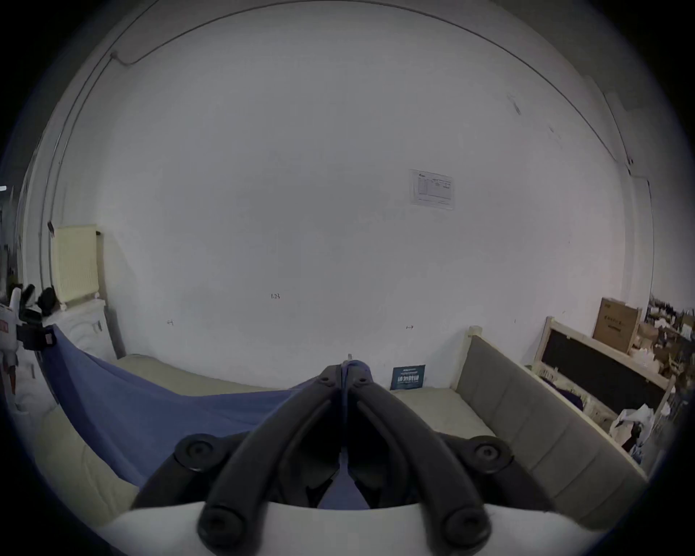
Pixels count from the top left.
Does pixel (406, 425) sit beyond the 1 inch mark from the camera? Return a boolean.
true
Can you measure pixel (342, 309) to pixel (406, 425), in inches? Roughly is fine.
32 inches
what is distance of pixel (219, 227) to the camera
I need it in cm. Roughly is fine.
78 centimeters
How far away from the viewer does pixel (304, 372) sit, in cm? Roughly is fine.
90 centimeters
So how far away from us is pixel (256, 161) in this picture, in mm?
749 millimeters
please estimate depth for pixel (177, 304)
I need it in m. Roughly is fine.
0.81 meters
